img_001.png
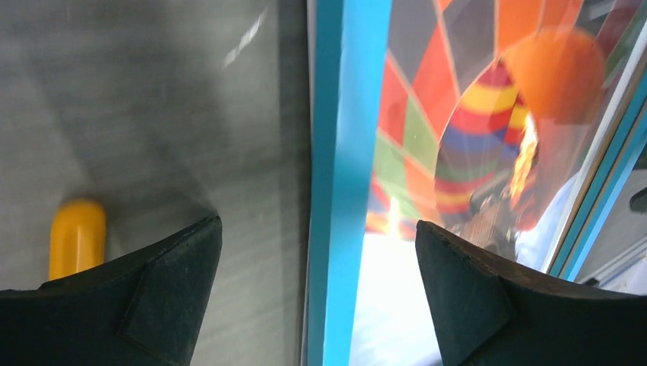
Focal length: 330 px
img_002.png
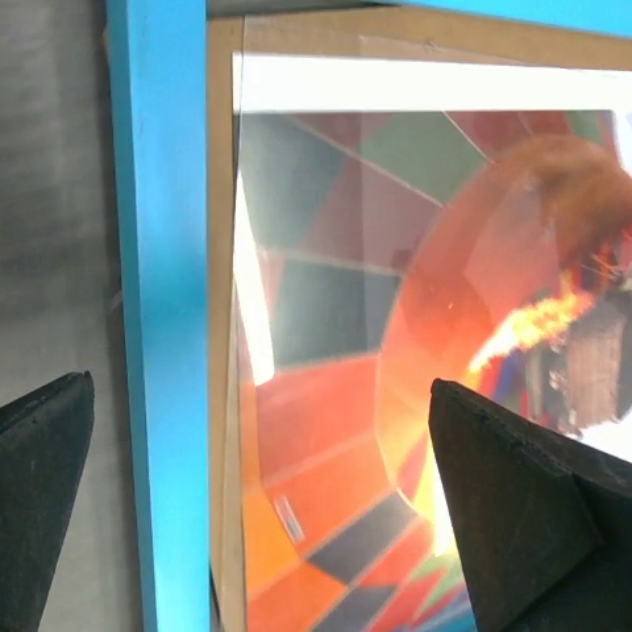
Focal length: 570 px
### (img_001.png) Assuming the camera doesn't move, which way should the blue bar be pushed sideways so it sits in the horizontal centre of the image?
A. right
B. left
B.

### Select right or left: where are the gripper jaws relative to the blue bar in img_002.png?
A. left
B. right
B.

